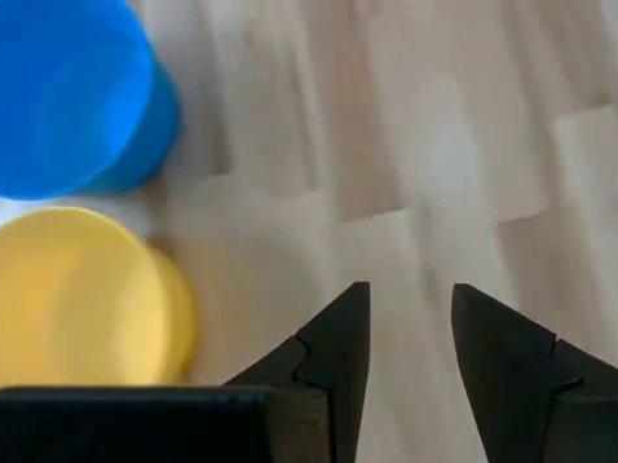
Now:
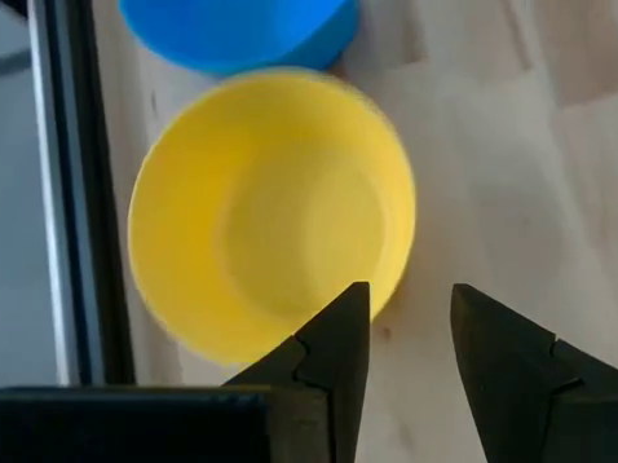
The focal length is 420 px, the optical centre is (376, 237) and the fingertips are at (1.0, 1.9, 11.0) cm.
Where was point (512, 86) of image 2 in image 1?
[301, 200]
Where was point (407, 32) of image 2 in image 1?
[219, 143]
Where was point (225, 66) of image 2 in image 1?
[37, 190]
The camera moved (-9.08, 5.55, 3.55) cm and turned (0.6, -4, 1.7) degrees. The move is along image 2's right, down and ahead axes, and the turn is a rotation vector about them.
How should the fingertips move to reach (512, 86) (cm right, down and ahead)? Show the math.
Same point in image 1: (301, 200)
Lens distortion: small
Corrected for the turn = (301, 200) rotated by (-0.6, 4, -1.7) degrees = (330, 207)
Disparity in x = 330 − 512 = -182 px
Pixels from centre = 330 − 376 = -46 px
Depth = (focal length × move right − pixels from centre × move ahead) ÷ disparity = (420 × (-9.08) − (-46) × 3.55) ÷ (-182) = (-3813.6 − (-163.3)) ÷ (-182) = -3650.3 ÷ (-182) = 20.1 cm
Right of the camera = (x − centre x) × depth ÷ focal length = (512 − 376) × 20.1 ÷ 420 = 6.5 cm
Down from the camera = (y − centre y) × depth ÷ focal length = (86 − 237) × 20.1 ÷ 420 = -7.2 cm
From the fingertips = (right, down, depth) − fingertips = (6.5, -7.2, 20.1) − (1.0, 1.9, 11.0) = (5.5, -9.1, 9.1) cm
Is that point where the fingertips would close? no
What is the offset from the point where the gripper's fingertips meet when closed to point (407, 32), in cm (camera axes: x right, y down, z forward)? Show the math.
Same point in image 1: (219, 143)
Lens distortion: small
Corrected for the turn = (219, 143) rotated by (-0.6, 4, -1.7) degrees = (249, 154)
Disparity in x = 249 − 407 = -158 px
Pixels from centre = 249 − 376 = -127 px
Depth = (focal length × move right − pixels from centre × move ahead) ÷ disparity = (420 × (-9.08) − (-127) × 3.55) ÷ (-158) = (-3813.6 − (-450.85)) ÷ (-158) = -3362.75 ÷ (-158) = 21.3 cm
Right of the camera = (x − centre x) × depth ÷ focal length = (407 − 376) × 21.3 ÷ 420 = 1.6 cm
Down from the camera = (y − centre y) × depth ÷ focal length = (32 − 237) × 21.3 ÷ 420 = -10.4 cm
From the fingertips = (right, down, depth) − fingertips = (1.6, -10.4, 21.3) − (1.0, 1.9, 11.0) = (0.6, -12.3, 10.3) cm
Is that point where the fingertips would close? no
